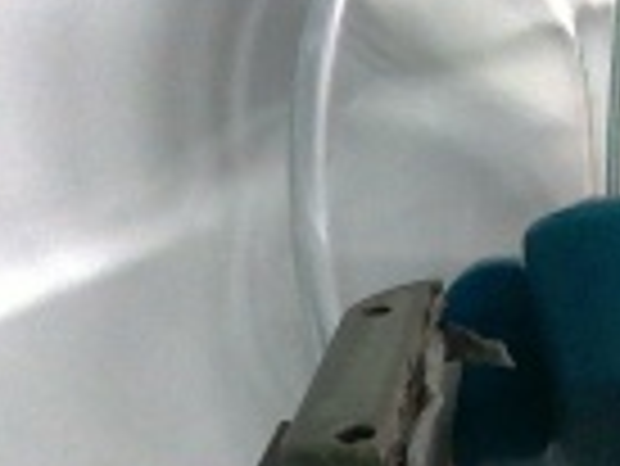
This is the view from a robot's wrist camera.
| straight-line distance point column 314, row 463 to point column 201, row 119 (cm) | 10.6 |
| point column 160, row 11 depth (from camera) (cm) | 17.7 |
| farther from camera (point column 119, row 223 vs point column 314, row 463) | point column 119, row 223 |
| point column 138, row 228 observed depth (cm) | 15.7 |
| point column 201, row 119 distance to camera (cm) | 17.3 |
